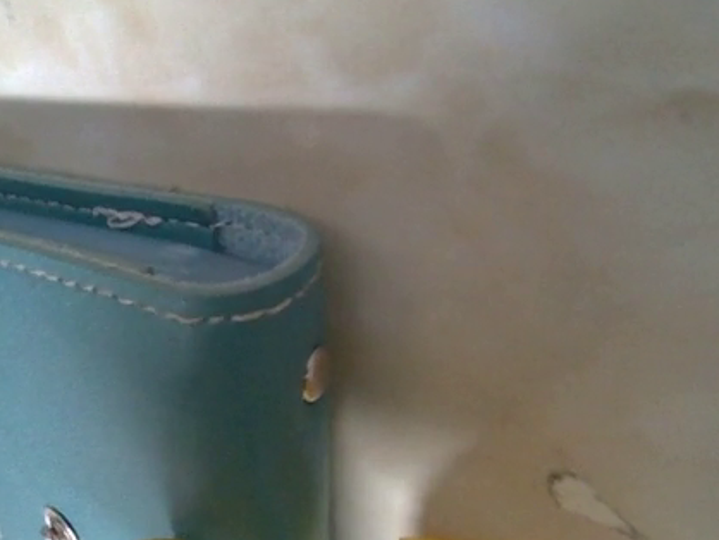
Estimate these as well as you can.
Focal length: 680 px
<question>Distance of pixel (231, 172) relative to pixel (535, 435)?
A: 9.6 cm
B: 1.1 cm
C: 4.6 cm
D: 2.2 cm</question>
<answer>C</answer>
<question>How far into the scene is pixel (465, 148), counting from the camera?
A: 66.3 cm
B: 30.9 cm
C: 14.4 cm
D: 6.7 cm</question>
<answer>D</answer>
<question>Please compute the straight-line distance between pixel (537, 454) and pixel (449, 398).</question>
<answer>1.2 cm</answer>
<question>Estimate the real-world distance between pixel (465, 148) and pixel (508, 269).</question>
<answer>1.3 cm</answer>
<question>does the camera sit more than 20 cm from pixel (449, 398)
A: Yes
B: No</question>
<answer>B</answer>
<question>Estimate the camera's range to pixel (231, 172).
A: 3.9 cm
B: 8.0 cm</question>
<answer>B</answer>
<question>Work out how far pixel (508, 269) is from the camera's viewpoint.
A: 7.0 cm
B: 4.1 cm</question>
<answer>A</answer>
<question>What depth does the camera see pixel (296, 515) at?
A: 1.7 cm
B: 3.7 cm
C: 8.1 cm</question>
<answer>C</answer>
